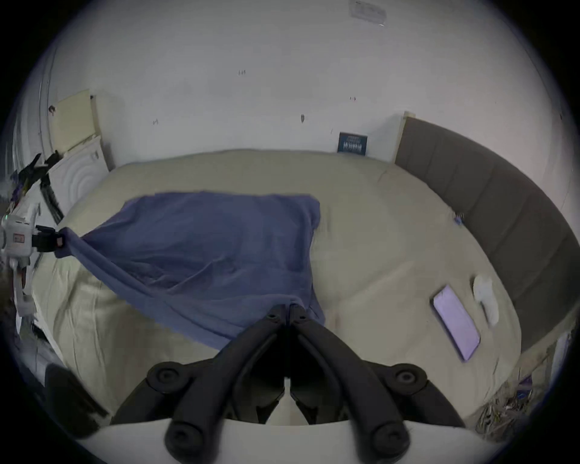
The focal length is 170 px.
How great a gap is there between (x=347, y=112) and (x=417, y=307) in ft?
3.20

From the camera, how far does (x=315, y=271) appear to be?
0.967 feet

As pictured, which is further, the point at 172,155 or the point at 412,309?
the point at 172,155

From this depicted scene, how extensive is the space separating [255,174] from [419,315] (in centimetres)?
62.7

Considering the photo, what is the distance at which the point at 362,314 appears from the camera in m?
0.23

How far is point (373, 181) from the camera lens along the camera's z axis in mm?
591

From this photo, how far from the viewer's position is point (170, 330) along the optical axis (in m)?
0.19

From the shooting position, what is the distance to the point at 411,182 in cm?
58.9

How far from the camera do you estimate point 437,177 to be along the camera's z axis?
0.50 metres

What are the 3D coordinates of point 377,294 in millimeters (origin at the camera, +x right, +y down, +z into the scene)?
(150, 107, 259)

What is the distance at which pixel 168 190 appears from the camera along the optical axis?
0.51 meters

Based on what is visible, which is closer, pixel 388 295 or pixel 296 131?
pixel 388 295

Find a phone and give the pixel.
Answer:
(455, 321)

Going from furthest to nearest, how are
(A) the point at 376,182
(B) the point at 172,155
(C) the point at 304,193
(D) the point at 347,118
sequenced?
(B) the point at 172,155
(D) the point at 347,118
(A) the point at 376,182
(C) the point at 304,193

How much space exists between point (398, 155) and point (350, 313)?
96.0 cm

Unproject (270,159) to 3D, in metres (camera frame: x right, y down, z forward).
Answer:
(-0.089, -0.338, 0.747)

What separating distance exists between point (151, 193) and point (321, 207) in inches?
24.24

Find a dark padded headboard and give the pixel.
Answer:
(502,203)

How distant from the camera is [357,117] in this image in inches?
30.93
